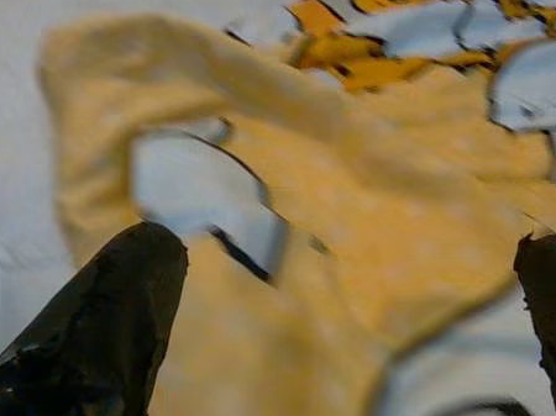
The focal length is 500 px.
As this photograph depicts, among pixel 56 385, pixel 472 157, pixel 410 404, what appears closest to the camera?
pixel 56 385

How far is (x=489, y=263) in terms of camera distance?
0.812 feet

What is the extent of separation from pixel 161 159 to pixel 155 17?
4.13 inches

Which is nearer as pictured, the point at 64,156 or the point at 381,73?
the point at 64,156

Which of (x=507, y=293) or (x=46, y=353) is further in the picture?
(x=507, y=293)

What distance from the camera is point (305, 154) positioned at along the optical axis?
30.6 centimetres

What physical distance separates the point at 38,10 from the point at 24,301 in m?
0.407

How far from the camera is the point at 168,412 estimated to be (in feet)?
0.588

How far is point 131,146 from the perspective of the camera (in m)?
0.293

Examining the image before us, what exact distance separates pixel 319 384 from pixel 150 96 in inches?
8.01

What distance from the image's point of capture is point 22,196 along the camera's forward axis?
36.2 centimetres

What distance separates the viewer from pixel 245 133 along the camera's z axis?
31.1cm

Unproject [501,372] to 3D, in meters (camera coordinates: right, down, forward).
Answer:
(0.097, 0.072, 0.212)

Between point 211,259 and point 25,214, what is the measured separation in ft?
0.681

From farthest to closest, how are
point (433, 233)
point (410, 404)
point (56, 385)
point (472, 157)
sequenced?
point (472, 157) > point (433, 233) > point (410, 404) > point (56, 385)

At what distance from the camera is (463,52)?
416 millimetres

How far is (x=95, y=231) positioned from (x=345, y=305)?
0.139 meters

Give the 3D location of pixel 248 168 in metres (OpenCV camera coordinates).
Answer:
(-0.016, -0.022, 0.284)

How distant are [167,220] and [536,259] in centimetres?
16.3

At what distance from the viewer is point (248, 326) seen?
19.3 cm

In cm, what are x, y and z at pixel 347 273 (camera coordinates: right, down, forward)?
(3.5, 3.3, 25.0)

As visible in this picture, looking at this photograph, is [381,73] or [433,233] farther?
[381,73]

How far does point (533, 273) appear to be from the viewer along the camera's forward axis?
0.309ft
